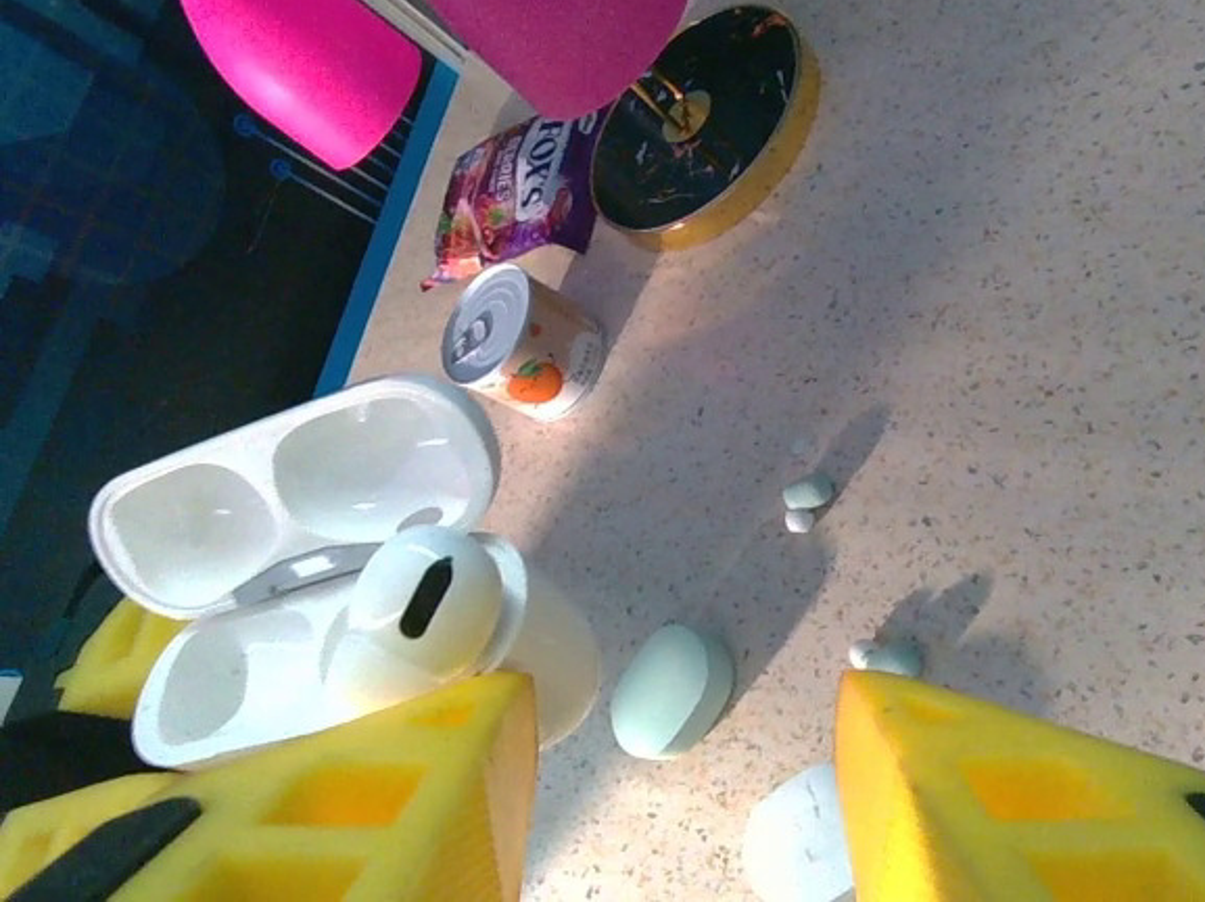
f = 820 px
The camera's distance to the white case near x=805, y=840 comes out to 28 cm.
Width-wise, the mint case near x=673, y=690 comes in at 4 cm.
